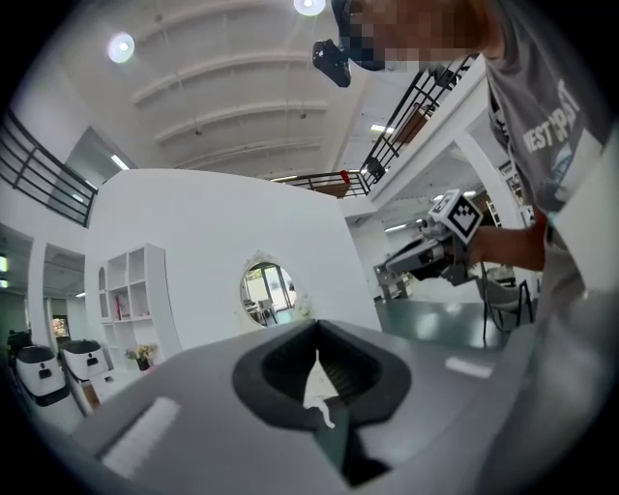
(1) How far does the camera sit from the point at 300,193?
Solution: 4.9 feet
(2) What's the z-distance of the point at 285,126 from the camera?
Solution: 13.0 feet
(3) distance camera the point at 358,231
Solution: 15.3 feet
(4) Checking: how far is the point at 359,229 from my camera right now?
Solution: 15.4 feet
